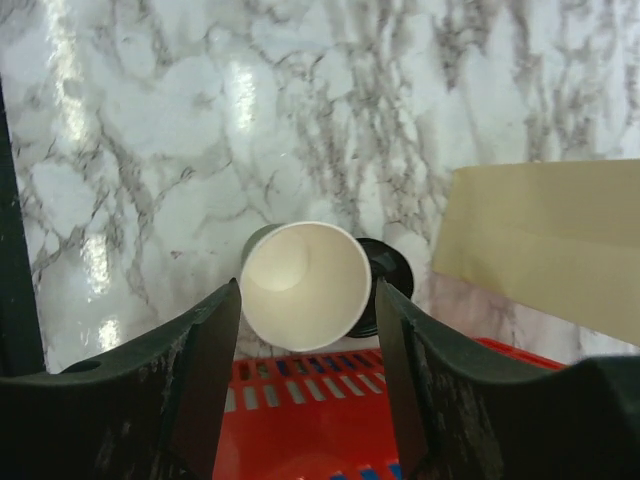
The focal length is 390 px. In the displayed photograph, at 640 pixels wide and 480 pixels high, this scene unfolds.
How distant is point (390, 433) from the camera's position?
9.25 inches

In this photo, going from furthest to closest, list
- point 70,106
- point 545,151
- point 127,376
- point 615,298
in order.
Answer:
point 545,151 → point 70,106 → point 615,298 → point 127,376

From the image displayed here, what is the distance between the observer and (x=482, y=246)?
34.6cm

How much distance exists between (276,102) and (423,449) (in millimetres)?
315

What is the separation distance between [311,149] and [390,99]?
92 mm

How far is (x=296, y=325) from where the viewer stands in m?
0.288

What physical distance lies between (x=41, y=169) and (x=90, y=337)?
140 millimetres

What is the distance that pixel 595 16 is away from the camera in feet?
1.410

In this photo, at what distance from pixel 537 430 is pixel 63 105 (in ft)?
1.177

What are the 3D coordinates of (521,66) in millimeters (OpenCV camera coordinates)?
(210, -185, 411)

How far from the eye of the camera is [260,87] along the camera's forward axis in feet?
1.105

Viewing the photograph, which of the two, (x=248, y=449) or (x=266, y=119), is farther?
(x=266, y=119)

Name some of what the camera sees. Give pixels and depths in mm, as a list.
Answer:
- lidless green cup [300, 285]: 365 mm

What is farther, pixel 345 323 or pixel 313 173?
pixel 313 173

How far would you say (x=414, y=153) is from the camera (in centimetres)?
38.8

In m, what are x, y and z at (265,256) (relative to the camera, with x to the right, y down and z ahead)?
(-0.052, 0.013, 0.358)

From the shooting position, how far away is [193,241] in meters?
0.339

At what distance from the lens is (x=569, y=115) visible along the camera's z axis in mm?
438
